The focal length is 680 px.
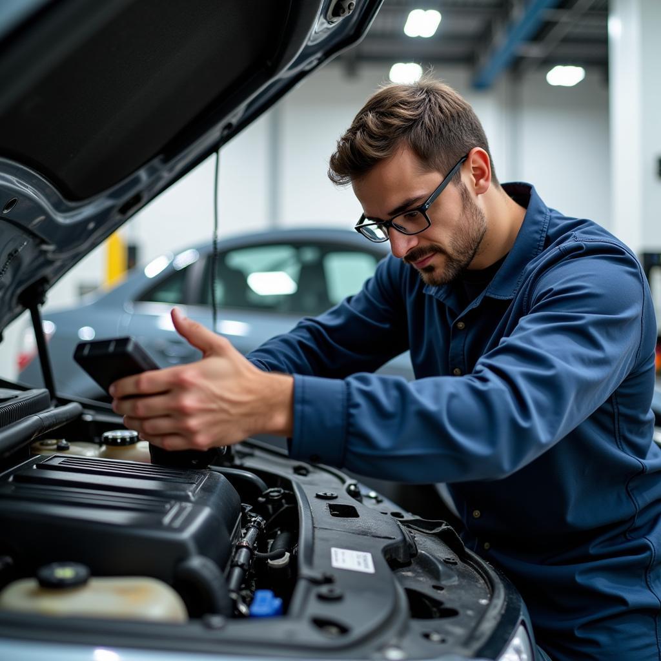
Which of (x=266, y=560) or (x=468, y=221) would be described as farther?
(x=468, y=221)

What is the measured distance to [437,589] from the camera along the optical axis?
105cm

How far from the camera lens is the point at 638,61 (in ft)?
18.2

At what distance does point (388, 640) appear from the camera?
77 cm

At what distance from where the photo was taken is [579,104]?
925 cm

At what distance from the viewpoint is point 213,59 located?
130cm

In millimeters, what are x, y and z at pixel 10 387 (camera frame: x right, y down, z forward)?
(-776, 139, 1643)

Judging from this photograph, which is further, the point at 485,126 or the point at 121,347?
the point at 485,126

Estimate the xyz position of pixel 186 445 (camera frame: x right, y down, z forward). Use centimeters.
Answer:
(-19, 15, 88)

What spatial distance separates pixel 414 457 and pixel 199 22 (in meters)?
0.79

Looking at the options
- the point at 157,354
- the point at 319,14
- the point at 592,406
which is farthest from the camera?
the point at 157,354

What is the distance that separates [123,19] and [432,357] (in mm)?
962

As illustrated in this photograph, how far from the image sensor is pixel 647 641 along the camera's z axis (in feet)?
3.77

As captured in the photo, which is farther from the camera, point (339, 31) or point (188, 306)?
point (188, 306)

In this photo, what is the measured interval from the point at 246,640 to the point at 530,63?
31.4 ft

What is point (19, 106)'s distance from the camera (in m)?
0.93

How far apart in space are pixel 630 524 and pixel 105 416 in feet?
4.02

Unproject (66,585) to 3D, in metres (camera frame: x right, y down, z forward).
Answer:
(-0.30, 0.29, 0.78)

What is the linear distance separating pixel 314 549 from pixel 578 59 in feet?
31.5

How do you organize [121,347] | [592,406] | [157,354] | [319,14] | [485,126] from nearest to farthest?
1. [121,347]
2. [592,406]
3. [319,14]
4. [157,354]
5. [485,126]

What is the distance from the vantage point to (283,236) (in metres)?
3.11

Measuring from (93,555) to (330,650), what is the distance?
0.35 metres

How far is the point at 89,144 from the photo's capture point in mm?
1266
